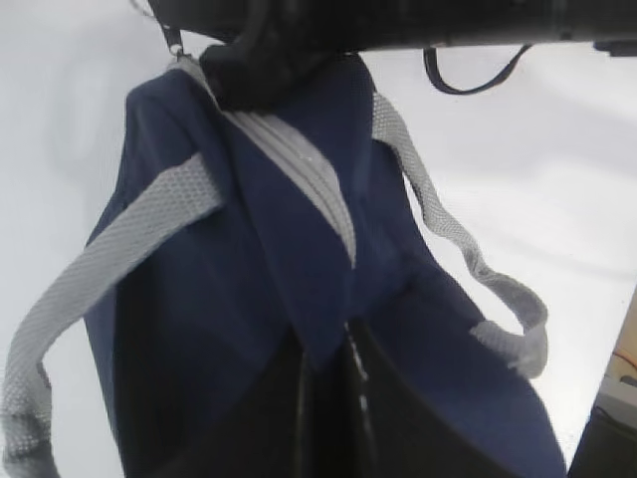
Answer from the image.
* **estimated depth of the spot at pixel (559, 128) (centimeters):** 44.1
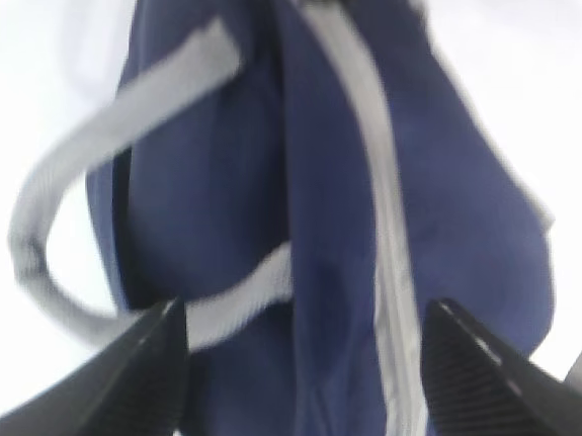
* **estimated depth of the spot at pixel (109, 18) (centimeters):** 35.0
